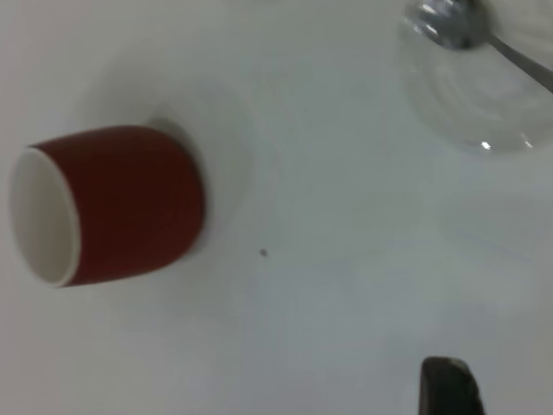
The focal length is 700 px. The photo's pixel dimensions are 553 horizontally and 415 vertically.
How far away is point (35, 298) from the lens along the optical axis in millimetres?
619

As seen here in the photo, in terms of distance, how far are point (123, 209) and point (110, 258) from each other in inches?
1.10

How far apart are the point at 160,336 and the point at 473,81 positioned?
0.29 meters

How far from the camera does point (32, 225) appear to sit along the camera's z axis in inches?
16.75

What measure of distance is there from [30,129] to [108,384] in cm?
21.3

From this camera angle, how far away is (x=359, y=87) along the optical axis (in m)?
0.35

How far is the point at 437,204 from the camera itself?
0.33 m

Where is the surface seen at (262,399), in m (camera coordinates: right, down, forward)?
(-0.009, 0.120, 0.435)

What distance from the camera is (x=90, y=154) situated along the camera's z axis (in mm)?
393

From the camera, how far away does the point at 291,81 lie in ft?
1.25

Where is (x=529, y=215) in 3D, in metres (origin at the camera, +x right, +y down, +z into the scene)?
(0.109, 0.003, 0.297)

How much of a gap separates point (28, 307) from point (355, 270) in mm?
375

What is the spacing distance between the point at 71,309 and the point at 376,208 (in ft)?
1.06

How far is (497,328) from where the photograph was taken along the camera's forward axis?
31.5cm

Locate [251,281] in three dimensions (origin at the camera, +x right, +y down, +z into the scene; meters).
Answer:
(-0.015, 0.045, 0.425)

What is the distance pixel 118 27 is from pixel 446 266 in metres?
0.28

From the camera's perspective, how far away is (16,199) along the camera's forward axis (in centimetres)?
42.4

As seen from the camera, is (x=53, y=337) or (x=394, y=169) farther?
(x=53, y=337)

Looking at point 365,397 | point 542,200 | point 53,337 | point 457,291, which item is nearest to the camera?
point 542,200

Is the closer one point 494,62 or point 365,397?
point 494,62

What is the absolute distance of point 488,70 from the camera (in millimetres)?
302

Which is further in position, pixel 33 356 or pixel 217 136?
pixel 33 356

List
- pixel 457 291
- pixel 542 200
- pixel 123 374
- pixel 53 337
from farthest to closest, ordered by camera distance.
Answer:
pixel 53 337 → pixel 123 374 → pixel 457 291 → pixel 542 200
